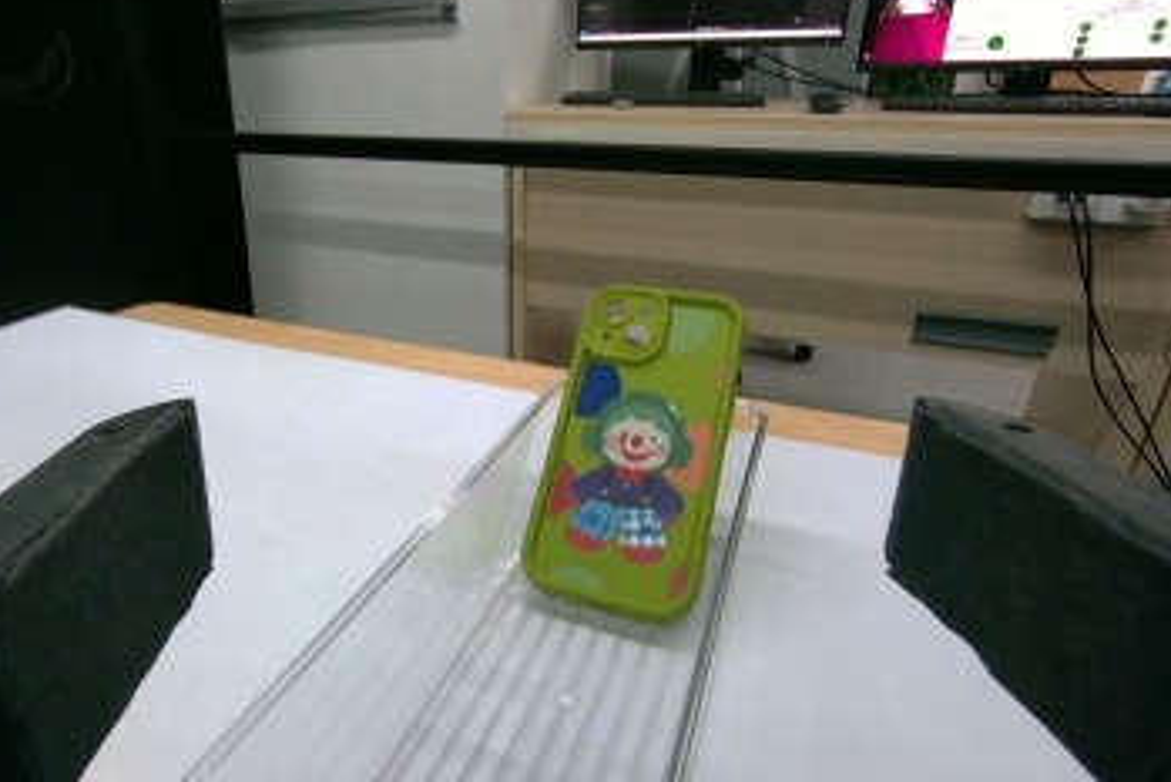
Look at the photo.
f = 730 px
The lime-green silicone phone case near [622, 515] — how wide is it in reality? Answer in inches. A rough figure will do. 3 in
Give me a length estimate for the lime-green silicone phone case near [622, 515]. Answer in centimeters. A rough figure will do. 15 cm
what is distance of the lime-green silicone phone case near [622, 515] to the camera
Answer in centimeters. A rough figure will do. 32 cm
